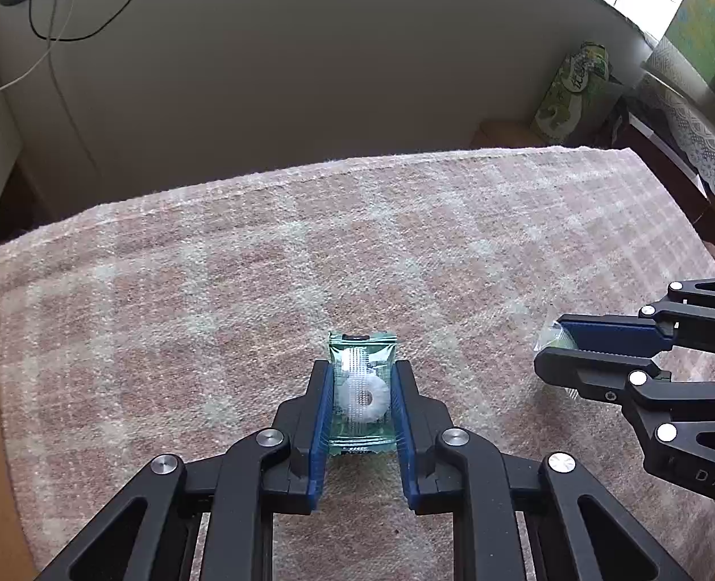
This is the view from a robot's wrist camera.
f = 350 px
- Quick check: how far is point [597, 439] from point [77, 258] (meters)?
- 0.281 m
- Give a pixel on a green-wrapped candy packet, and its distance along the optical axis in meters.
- [362, 394], 0.116 m
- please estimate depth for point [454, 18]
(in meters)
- 0.462 m
